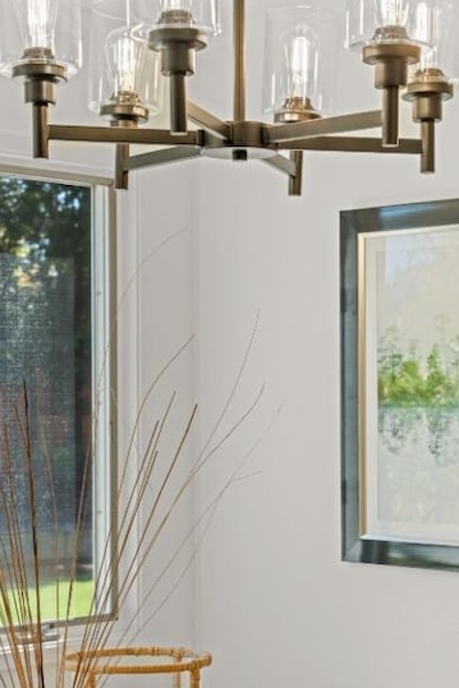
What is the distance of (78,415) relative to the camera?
165 inches

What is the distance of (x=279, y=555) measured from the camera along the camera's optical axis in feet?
13.6

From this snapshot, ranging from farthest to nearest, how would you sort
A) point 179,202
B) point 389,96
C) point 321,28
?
point 179,202, point 321,28, point 389,96

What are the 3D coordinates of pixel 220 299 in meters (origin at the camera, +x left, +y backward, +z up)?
(0.03, -4.35, 0.13)

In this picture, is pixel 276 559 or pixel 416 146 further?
pixel 276 559

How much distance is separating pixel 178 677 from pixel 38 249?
201cm

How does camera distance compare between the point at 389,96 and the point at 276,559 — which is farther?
the point at 276,559

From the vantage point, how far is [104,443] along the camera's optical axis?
4.26 meters

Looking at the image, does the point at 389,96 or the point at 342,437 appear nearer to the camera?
the point at 389,96

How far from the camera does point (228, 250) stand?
434cm

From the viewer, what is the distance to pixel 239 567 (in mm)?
4234

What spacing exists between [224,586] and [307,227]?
3.54 feet

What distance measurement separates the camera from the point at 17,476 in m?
4.01

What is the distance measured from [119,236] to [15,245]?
0.34m

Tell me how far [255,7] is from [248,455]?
1.26 m

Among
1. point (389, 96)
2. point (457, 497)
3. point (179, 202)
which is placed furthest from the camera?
point (179, 202)

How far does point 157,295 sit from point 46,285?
0.37 meters

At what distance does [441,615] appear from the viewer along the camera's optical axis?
3710 mm

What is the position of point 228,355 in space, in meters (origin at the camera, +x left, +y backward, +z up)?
(0.00, -4.31, -0.03)

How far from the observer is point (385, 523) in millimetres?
3857

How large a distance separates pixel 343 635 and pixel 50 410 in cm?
104

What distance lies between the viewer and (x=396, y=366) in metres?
3.83

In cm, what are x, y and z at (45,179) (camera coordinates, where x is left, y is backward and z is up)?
(52, -414, 46)
